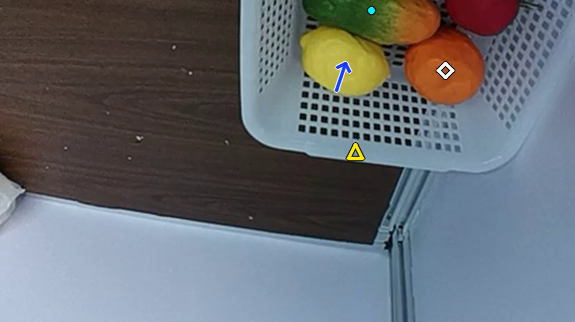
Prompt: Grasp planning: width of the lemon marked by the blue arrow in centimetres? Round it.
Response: 6

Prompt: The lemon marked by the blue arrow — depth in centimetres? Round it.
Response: 37

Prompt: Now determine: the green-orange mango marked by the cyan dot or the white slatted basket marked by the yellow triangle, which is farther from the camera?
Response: white slatted basket

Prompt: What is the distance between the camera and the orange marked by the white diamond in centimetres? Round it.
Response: 37

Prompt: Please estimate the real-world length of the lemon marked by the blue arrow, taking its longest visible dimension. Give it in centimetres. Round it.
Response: 9

